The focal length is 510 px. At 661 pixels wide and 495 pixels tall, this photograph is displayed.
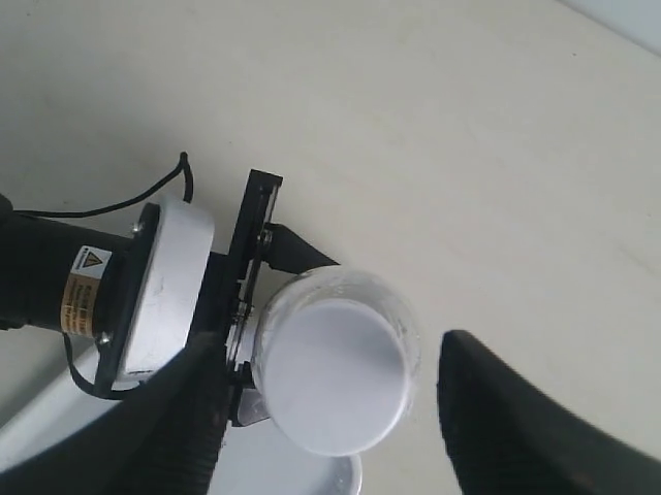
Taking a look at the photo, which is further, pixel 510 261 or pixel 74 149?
pixel 74 149

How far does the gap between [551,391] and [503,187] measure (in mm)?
140

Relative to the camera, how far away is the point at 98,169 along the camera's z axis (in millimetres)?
382

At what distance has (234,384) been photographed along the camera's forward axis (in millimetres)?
268

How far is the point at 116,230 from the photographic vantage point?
0.374m

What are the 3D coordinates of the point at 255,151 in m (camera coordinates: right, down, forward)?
(-0.055, -0.056, 0.376)

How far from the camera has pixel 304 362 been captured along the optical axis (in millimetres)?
126

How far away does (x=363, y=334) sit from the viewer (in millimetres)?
124

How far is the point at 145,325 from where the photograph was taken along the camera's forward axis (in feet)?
0.633

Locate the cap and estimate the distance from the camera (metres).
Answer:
(333, 376), 0.124 metres

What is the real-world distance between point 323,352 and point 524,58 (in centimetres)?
32.1

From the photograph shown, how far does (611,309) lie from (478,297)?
0.086 meters

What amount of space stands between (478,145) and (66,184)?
304 millimetres

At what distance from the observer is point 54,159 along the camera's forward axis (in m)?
0.386

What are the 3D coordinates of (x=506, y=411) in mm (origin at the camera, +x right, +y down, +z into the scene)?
(28, 30, 82)

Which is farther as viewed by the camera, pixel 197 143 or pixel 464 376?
pixel 197 143

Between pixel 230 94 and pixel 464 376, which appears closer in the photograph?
pixel 464 376

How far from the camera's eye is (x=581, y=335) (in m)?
0.340
